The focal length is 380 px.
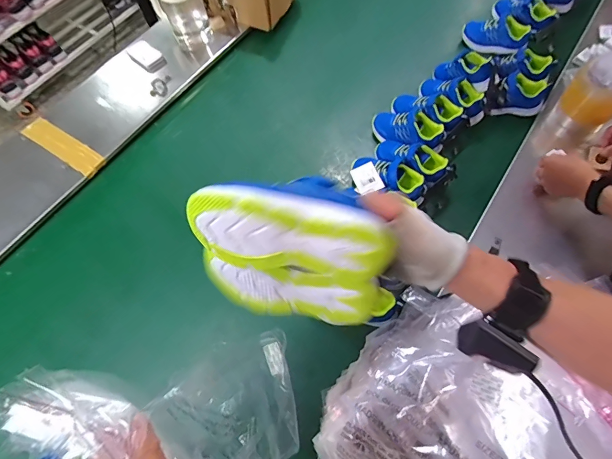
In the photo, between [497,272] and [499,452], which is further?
[499,452]

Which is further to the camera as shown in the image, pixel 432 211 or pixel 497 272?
pixel 432 211

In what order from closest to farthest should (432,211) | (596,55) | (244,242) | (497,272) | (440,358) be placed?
(244,242)
(497,272)
(440,358)
(432,211)
(596,55)

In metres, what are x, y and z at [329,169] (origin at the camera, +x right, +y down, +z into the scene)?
(0.053, -0.135, 0.858)

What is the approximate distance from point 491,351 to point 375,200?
0.182 metres

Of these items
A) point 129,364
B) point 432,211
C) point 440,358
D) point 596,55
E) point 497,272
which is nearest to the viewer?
point 497,272

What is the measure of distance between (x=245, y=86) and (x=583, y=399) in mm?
934

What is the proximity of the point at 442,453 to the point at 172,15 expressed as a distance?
1101 millimetres

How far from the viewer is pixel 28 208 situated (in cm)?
84.7

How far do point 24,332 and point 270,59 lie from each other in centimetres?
83.2

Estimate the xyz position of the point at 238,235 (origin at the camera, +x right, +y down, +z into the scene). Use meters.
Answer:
(-0.053, 0.005, 0.304)

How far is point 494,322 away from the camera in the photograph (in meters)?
0.352

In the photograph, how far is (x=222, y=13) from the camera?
1.060 m

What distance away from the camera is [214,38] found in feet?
3.444

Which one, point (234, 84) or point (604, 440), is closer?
point (604, 440)

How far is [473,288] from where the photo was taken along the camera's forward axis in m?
0.356

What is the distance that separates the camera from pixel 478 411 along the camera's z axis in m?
0.490

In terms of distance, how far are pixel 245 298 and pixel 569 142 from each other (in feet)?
2.839

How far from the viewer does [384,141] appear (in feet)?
2.824

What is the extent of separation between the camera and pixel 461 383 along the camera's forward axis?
0.511 metres

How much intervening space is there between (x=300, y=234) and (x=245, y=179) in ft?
1.891

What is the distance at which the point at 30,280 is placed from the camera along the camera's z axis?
78.2cm

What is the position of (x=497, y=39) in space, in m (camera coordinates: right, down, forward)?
(0.492, -0.489, 0.964)
